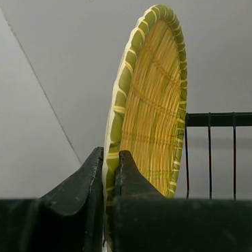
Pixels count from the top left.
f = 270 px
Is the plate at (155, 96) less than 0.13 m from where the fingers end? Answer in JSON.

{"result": true}

